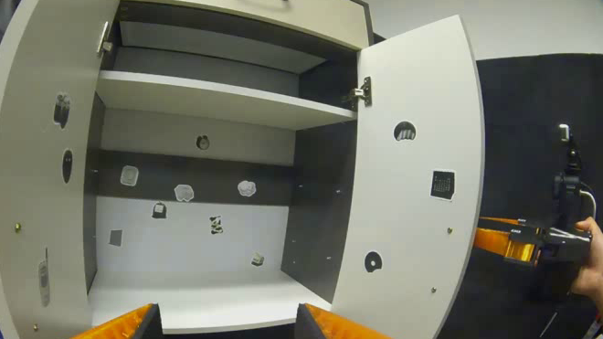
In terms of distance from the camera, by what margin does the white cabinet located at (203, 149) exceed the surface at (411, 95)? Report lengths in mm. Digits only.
217

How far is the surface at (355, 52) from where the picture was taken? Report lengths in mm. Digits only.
553

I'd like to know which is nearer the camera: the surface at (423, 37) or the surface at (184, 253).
surface at (423, 37)

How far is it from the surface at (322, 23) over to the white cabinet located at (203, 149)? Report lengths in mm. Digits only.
415

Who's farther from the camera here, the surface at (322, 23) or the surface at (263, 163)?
surface at (263, 163)

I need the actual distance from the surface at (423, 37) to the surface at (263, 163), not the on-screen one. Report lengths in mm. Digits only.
502

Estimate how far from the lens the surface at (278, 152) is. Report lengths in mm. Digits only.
755

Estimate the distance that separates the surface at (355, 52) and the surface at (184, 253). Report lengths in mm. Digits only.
638

